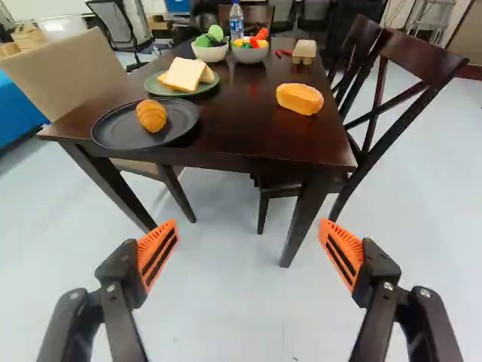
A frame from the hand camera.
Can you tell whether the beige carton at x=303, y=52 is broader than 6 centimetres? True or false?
True
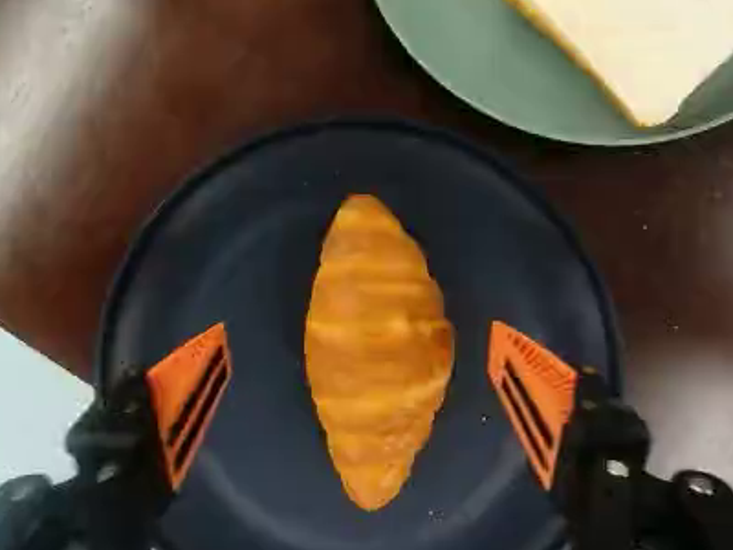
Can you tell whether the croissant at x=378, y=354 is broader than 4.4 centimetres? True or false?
True
